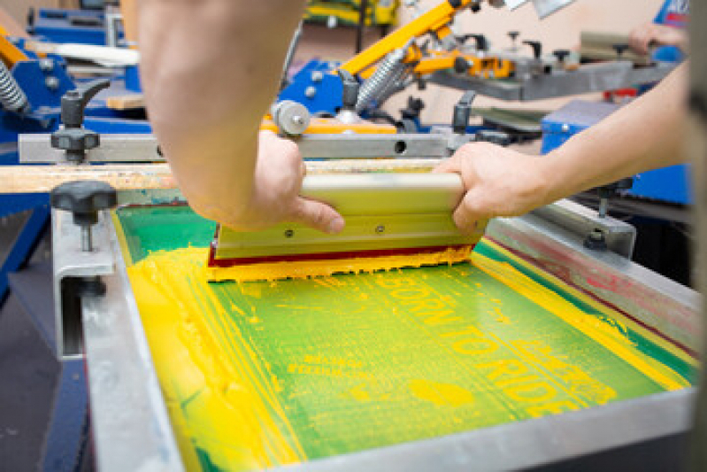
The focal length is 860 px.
Need depth of the coiled spring at (382,78) from the camera. A rough figure will do. Use a full sentence.
=> The distance from the camera to the coiled spring at (382,78) is 5 feet.
Please check if the coiled spring at (382,78)'s width goes beyond 0.17 feet. Answer yes or no.
=> No.
